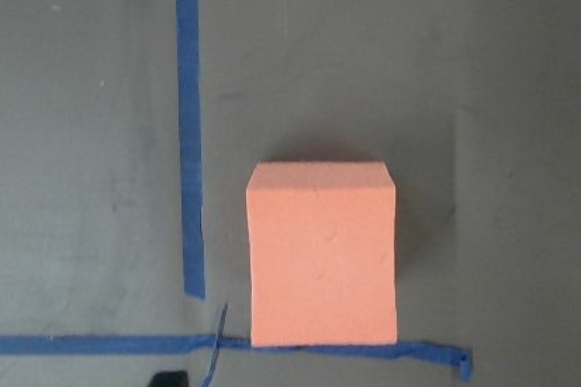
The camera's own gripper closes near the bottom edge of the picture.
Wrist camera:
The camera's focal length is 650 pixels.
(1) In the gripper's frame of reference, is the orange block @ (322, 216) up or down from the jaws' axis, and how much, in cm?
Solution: 2.2 cm up
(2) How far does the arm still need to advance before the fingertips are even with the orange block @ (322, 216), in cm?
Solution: 9.1 cm
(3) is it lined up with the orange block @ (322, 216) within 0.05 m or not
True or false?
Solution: True
